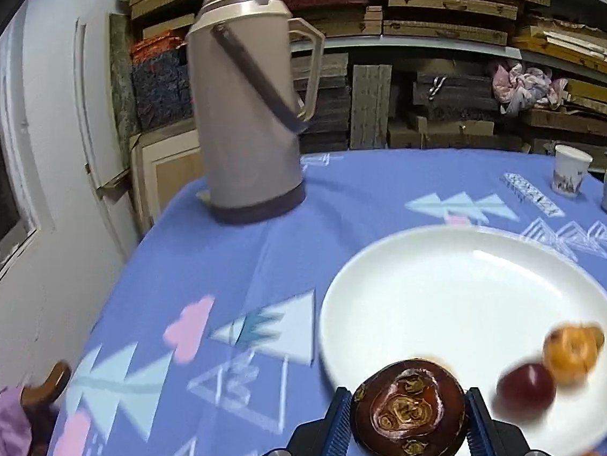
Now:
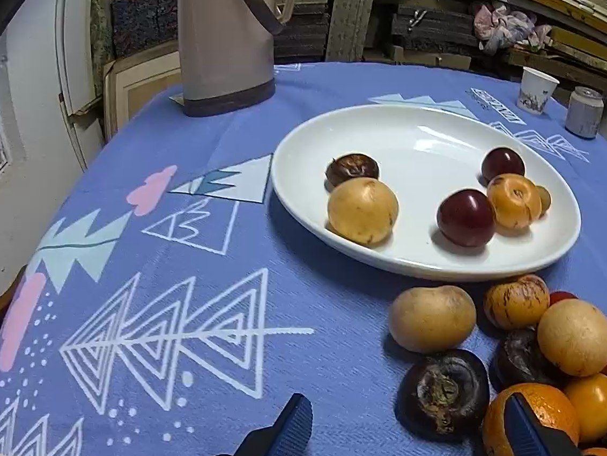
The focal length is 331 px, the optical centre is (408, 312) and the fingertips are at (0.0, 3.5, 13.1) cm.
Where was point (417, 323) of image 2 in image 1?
out of view
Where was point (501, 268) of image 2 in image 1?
[563, 450]
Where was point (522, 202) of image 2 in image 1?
[579, 359]
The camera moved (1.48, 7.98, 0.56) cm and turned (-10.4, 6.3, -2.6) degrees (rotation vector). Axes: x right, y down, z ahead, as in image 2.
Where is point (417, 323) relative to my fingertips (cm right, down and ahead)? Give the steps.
Match in image 1: out of view, so can't triangulate
Estimated depth ≈ 15.5 cm
Right of the camera = (x − centre x) × depth ÷ focal length = (417 − 408) × 15.5 ÷ 331 = 0.4 cm
Down from the camera = (y − centre y) × depth ÷ focal length = (323 − 312) × 15.5 ÷ 331 = 0.5 cm
From the fingertips = (right, down, depth) − fingertips = (0.4, 0.5, 15.5) − (0.0, 3.5, 13.1) = (0.4, -3.0, 2.4) cm
Would closing now pinch that exact spot? no
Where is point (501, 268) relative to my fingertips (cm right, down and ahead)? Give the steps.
Match in image 1: (563, 450)
Lens distortion: too large to triangulate
Estimated depth ≈ 18.0 cm
Right of the camera ≈ 5.2 cm
Down from the camera ≈ -2.5 cm
From the fingertips = (right, down, depth) − fingertips = (5.2, -2.5, 18.0) − (0.0, 3.5, 13.1) = (5.2, -6.0, 4.9) cm
Would closing now pinch that exact spot? no
